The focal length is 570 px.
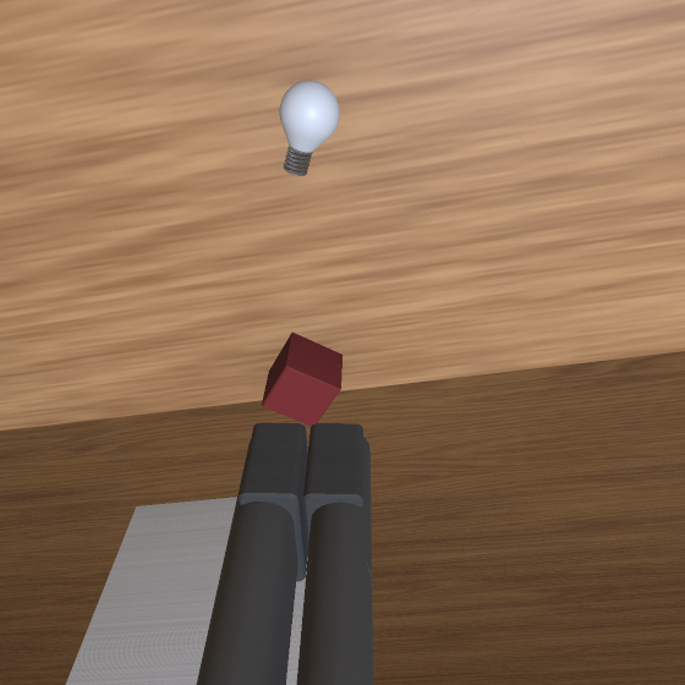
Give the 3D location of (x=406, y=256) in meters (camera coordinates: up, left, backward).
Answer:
(0.055, -0.041, -0.362)

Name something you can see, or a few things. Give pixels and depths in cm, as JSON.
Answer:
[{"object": "bulb", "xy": [307, 122], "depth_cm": 28.5}, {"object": "block", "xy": [303, 379], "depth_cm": 37.2}]

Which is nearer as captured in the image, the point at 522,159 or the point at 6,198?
the point at 522,159

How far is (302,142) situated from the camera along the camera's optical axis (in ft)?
0.971

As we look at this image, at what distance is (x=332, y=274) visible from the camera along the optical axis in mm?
371

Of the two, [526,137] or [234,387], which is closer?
[526,137]

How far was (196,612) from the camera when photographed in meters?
1.325

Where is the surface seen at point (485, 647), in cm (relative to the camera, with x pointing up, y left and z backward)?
(-110.5, -51.6, -204.9)

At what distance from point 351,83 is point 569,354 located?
0.778 ft

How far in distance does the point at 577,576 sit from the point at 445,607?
0.439 meters

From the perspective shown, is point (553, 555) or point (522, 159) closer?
point (522, 159)

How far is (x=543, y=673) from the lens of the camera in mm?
2149

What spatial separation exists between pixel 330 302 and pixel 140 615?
1.266 m

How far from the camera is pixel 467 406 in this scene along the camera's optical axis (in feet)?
4.510

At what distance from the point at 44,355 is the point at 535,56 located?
377 mm

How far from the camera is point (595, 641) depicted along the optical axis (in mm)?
2002

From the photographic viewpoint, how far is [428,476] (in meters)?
1.524

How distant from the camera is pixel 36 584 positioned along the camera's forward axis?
1888 millimetres
